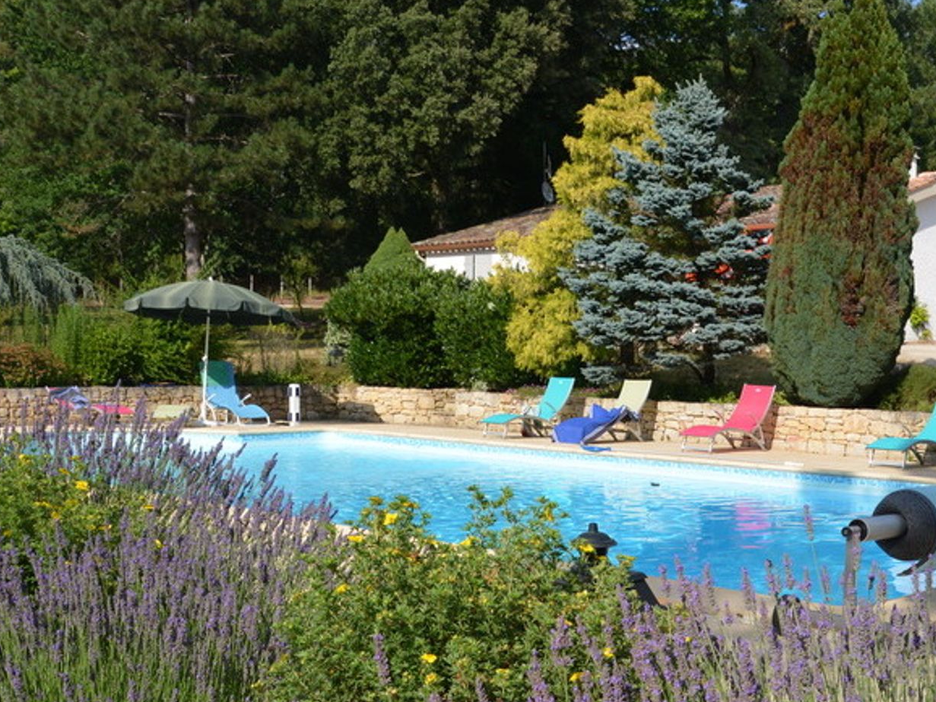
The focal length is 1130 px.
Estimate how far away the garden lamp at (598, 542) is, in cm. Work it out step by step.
Endpoints: (579, 534), (607, 557)
True size ~ 14.6 cm
Apparent size = sqrt((607 - 579)**2 + (557 - 534)**2) = 36 px
Depth = focal length * true size / apparent size = 1130 * 14.6 / 36 = 458.3 cm
